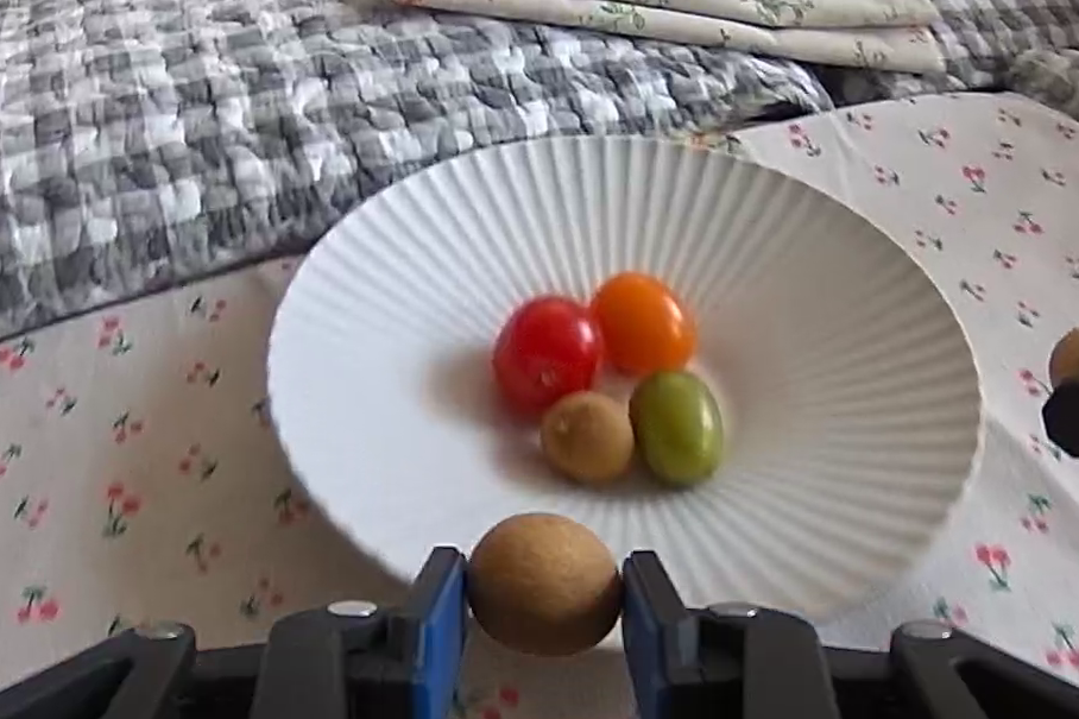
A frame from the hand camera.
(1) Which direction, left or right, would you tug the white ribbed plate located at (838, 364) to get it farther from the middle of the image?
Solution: right
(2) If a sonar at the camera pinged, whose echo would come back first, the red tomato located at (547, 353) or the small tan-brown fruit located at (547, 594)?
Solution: the small tan-brown fruit
